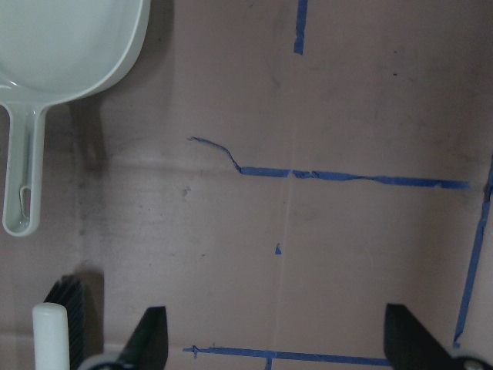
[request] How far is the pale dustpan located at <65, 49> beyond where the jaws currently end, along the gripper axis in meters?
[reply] 0.258m
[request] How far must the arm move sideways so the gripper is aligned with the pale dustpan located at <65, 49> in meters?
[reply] 0.216m left
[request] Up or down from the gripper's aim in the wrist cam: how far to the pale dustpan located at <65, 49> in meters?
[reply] 0.181m up
